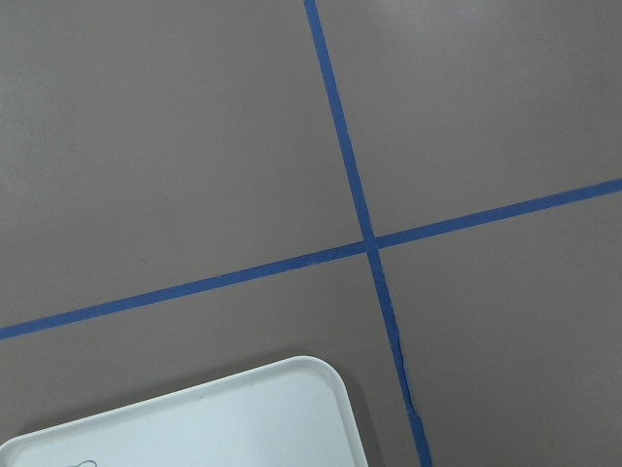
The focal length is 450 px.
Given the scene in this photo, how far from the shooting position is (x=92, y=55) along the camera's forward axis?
16.72 inches

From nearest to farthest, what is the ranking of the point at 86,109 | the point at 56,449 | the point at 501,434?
1. the point at 501,434
2. the point at 56,449
3. the point at 86,109

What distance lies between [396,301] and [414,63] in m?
0.208

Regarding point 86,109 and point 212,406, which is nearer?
point 212,406

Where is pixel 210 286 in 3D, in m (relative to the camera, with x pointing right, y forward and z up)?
(-0.087, 0.388, -0.043)

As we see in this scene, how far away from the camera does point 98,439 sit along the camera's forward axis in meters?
0.378

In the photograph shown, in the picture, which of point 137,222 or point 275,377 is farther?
point 137,222

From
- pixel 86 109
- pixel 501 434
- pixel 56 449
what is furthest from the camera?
pixel 86 109

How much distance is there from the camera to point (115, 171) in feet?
1.339

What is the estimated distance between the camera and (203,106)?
1.342 ft

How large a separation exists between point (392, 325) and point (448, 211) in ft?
0.348

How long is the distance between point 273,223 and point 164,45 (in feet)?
0.650

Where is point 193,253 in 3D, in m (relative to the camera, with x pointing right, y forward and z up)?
(-0.102, 0.393, -0.015)

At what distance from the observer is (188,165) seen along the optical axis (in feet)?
1.323

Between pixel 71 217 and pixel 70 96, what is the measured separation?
11.5 centimetres

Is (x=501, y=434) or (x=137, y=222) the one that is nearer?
(x=501, y=434)

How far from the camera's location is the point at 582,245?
1.204 feet

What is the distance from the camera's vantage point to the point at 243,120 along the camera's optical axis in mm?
404

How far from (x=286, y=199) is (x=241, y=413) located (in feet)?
0.595

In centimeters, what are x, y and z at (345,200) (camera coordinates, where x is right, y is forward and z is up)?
(2.9, 38.8, 3.0)

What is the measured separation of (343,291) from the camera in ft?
1.241

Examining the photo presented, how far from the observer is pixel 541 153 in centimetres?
37.9

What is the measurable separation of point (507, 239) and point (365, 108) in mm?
164
